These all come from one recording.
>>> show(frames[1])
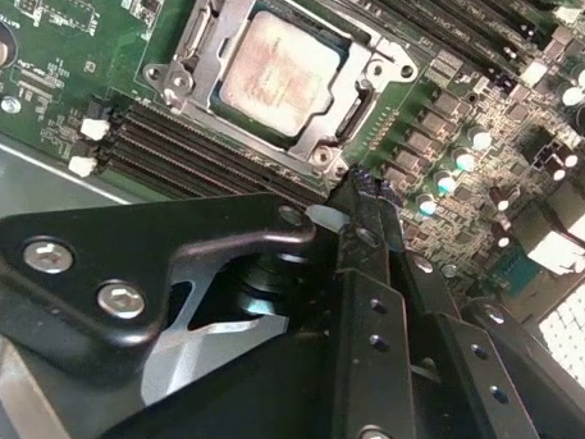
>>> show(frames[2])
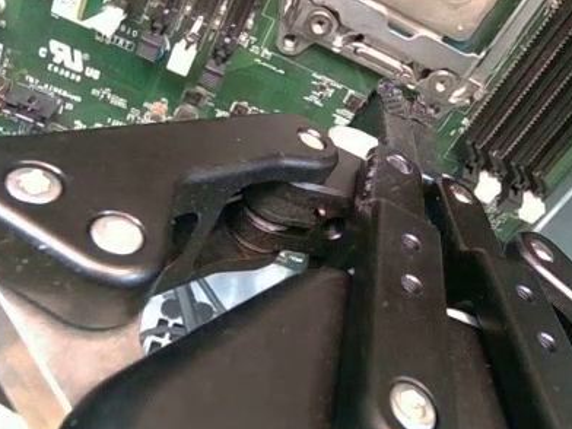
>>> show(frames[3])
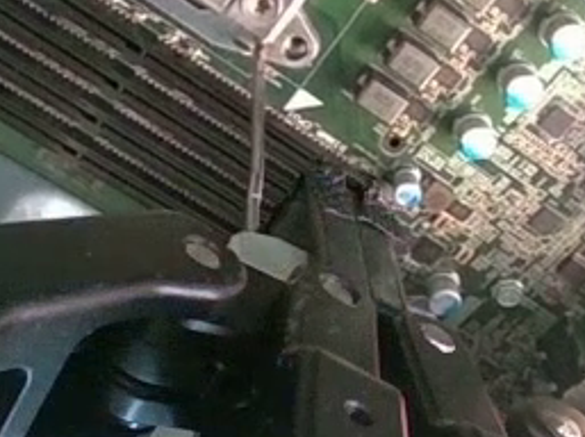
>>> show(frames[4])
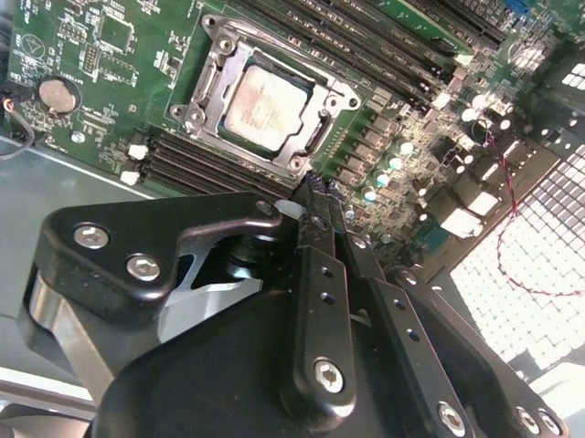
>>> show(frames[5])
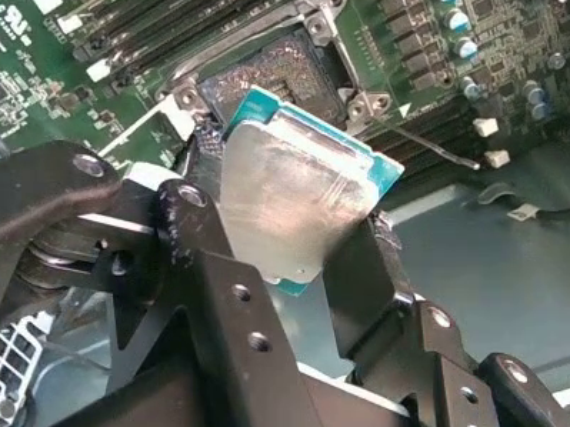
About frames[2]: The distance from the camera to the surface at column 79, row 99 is twenty-one centimetres.
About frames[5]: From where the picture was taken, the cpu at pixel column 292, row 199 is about fifteen centimetres away.
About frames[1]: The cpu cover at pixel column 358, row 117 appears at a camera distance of twenty-two centimetres.
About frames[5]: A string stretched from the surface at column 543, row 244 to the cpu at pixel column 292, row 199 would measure sixteen centimetres.
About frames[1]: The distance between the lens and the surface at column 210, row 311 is ten centimetres.
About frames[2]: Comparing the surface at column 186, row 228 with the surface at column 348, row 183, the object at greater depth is the surface at column 348, row 183.
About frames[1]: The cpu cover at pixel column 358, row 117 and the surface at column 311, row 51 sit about four centimetres from each other.
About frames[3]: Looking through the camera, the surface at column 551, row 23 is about nineteen centimetres away.
